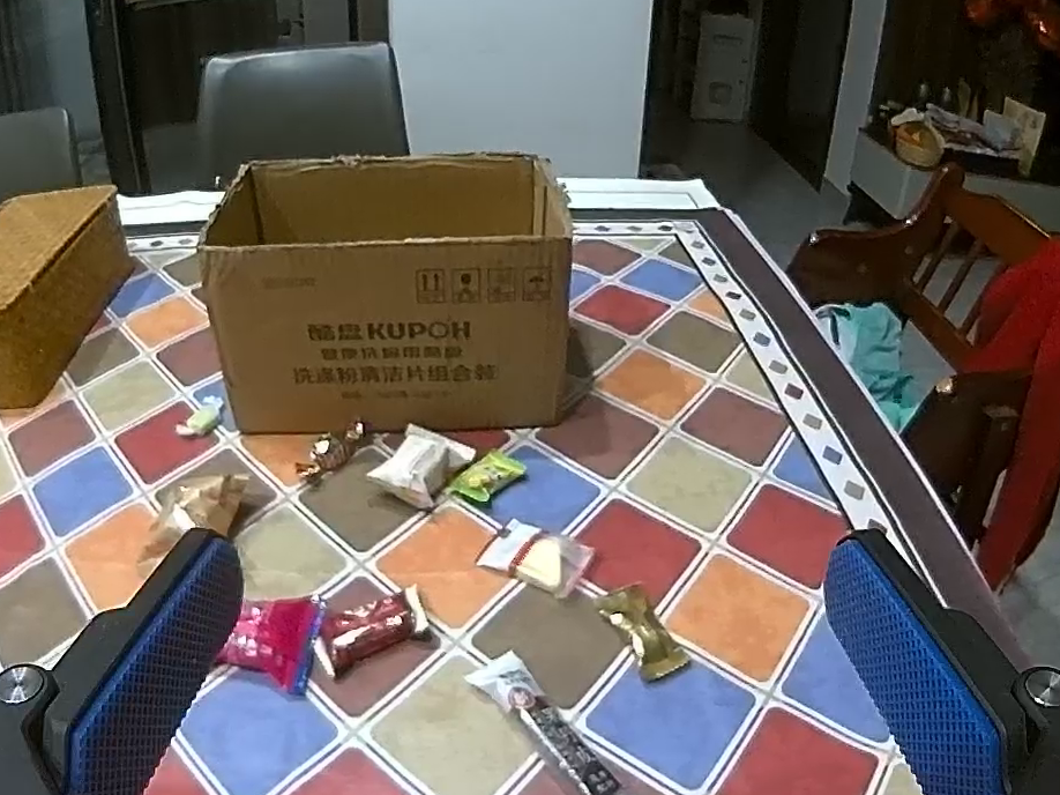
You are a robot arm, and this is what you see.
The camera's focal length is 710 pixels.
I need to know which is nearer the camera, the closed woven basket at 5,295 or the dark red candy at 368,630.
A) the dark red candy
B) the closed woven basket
A
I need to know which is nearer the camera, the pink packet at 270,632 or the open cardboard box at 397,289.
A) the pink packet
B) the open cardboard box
A
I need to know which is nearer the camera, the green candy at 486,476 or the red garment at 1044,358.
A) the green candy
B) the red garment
A
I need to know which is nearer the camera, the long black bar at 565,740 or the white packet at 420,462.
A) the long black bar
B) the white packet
A
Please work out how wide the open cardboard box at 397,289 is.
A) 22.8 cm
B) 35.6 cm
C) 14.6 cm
A
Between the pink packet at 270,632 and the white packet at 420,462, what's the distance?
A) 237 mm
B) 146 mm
B
